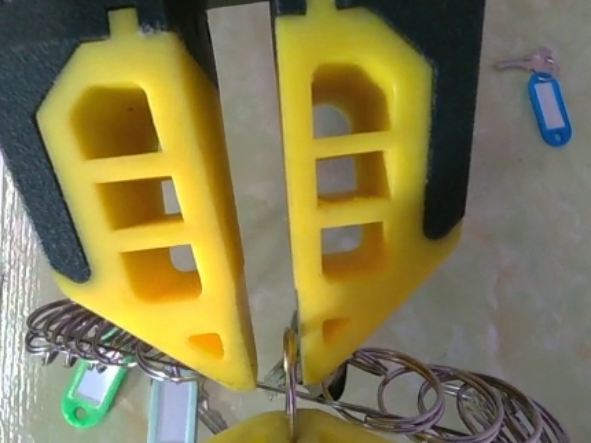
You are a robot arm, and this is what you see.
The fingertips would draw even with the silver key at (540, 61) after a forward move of 11.3 inches.
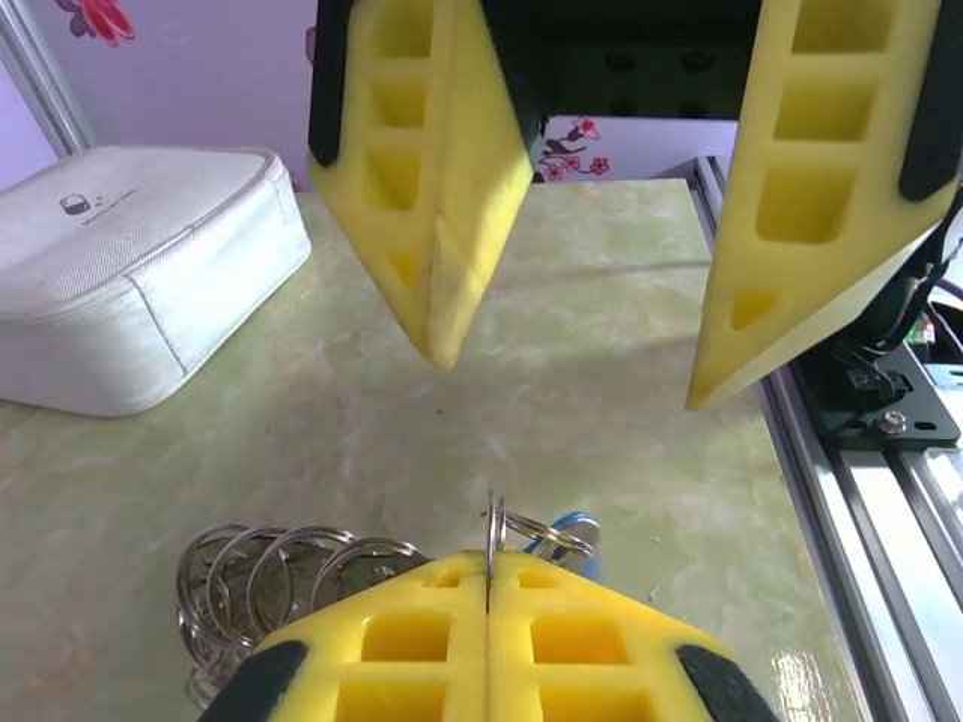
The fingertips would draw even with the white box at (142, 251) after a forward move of 12.0 inches.
